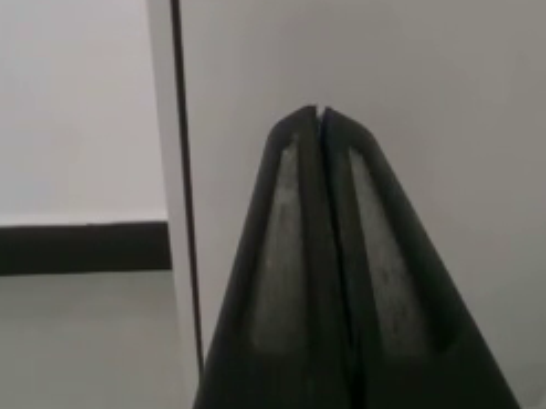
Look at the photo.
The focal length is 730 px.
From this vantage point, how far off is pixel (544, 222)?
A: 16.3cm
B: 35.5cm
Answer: B: 35.5cm
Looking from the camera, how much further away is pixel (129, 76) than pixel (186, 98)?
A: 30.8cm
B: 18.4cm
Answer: A: 30.8cm
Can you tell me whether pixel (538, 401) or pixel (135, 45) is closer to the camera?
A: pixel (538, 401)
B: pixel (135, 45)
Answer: A: pixel (538, 401)
